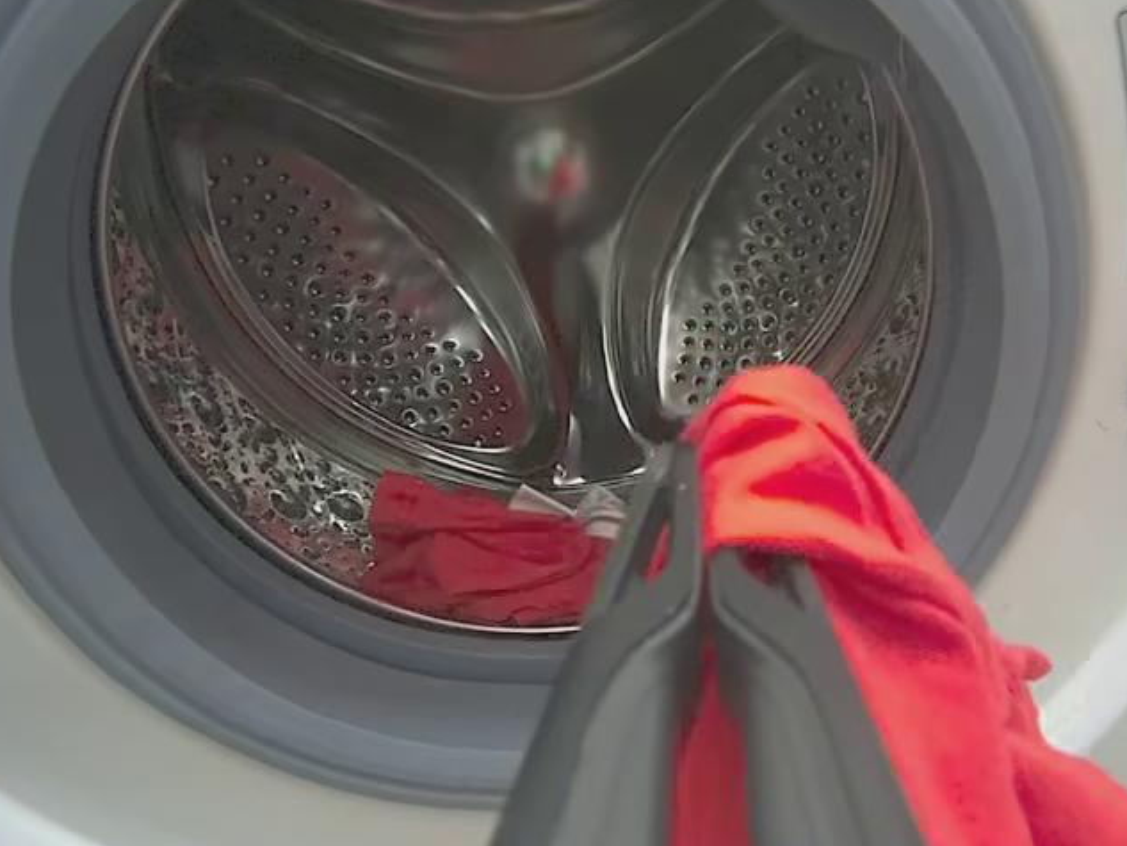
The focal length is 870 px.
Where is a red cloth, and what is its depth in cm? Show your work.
Position in the image: (481, 561)
Opposite edges: (467, 620), (496, 497)
Span in pixels = √((496 - 467)² + (620 - 497)²) = 126 px
Physical span ≈ 5.2 cm
Depth = focal length · physical span / span in pixels = 870 · 5.2 / 126 = 35.9 cm
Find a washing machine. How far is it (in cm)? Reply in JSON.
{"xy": [259, 86], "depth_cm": 51.1}
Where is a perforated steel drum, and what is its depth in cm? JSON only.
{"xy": [513, 193], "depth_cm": 55.6}
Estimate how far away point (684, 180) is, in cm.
56.6
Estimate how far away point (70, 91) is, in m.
0.196
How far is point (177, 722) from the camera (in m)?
0.271
